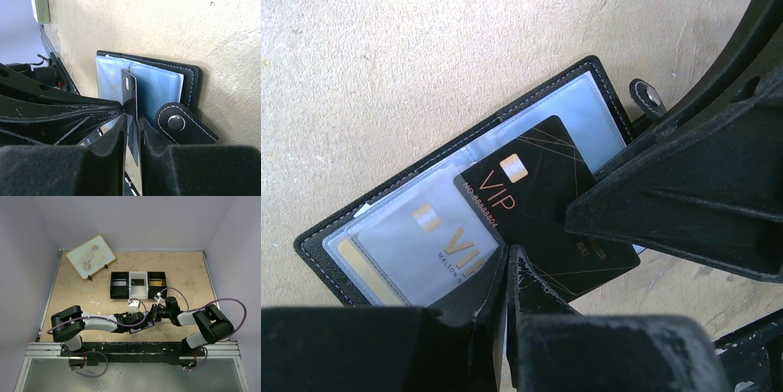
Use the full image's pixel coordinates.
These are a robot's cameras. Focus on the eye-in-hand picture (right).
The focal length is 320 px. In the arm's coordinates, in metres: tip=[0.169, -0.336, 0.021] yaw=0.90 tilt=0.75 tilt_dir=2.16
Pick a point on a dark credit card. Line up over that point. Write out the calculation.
Dark credit card: pixel (529, 200)
Spot straight below the gripper: (503, 246)
Gap right in the picture ≈ 0.009 m
Gap up in the picture ≈ 0.025 m
Picture right, in the arm's axes = (cos(yaw), sin(yaw)) = (cos(0.90), sin(0.90)) = (0.622, 0.783)
Picture up, in the arm's axes = (-sin(yaw), cos(yaw)) = (-0.783, 0.622)
Move = gap right × picture right + gap up × picture up = 0.009 × (0.622, 0.783) + 0.025 × (-0.783, 0.622) = (-0.014, 0.023) m
Target = tip + move = (0.169, -0.336) + (-0.014, 0.023) = (0.155, -0.313) m
Length of the move = √((-0.014)² + 0.023²) = 0.027 m
Lined up already (within 0.02 m)? 0.027 ≥ 0.02, so no
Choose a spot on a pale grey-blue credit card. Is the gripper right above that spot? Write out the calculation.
Pale grey-blue credit card: pixel (424, 246)
Spot straight below the gripper: (503, 246)
Gap right in the picture ≈ -0.037 m
Gap up in the picture ≈ 0.005 m
Picture right, in the arm's axes = (cos(yaw), sin(yaw)) = (cos(0.90), sin(0.90)) = (0.622, 0.783)
Picture up, in the arm's axes = (-sin(yaw), cos(yaw)) = (-0.783, 0.622)
Move = gap right × picture right + gap up × picture up = -0.037 × (0.622, 0.783) + 0.005 × (-0.783, 0.622) = (-0.027, -0.026) m
Target = tip + move = (0.169, -0.336) + (-0.027, -0.026) = (0.142, -0.362) m
Length of the move = √((-0.027)² + (-0.026)²) = 0.037 m
Lined up (within 0.02 m)? 0.037 ≥ 0.02, so no
